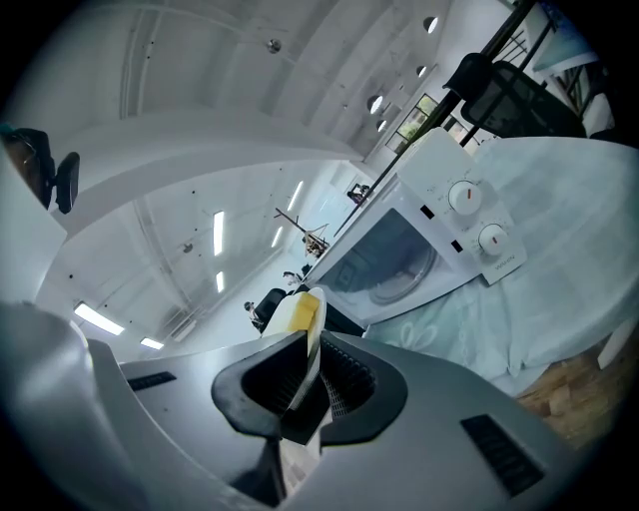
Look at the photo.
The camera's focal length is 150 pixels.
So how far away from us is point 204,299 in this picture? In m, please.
4.13 m

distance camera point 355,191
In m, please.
4.92 m

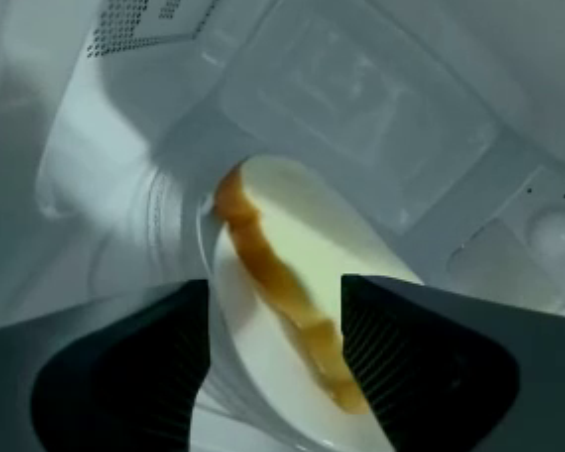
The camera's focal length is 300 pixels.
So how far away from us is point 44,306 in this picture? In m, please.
0.09 m

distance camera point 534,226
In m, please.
0.22 m

